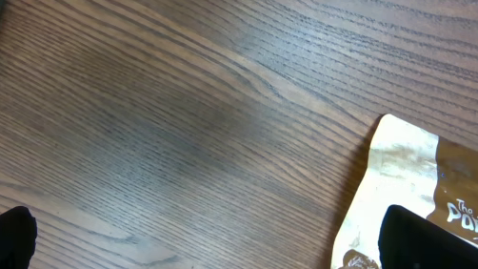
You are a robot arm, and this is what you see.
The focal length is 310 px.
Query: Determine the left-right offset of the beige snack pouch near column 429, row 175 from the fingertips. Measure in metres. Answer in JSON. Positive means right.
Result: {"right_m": 0.169}
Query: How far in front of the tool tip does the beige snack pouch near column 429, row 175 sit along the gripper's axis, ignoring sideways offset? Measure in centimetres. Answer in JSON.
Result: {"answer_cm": 11.0}
